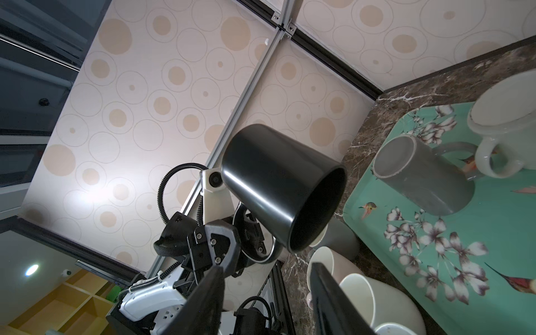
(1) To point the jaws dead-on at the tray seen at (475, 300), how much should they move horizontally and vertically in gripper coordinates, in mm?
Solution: Aligning the claw with the tray seen at (475, 300) in the end effector's frame takes 249 millimetres right and 148 millimetres down.
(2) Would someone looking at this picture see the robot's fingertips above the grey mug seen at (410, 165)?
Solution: No.
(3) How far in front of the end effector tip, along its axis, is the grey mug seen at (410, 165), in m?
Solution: The grey mug seen at (410, 165) is 0.170 metres ahead.
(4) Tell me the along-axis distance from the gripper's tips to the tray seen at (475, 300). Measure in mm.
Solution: Around 67 millimetres forward.
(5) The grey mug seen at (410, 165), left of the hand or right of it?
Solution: I'm going with right.
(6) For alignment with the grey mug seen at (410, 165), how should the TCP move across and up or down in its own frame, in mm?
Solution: The in-plane displacement from the gripper axis to the grey mug seen at (410, 165) amounts to 201 millimetres right and 30 millimetres down.
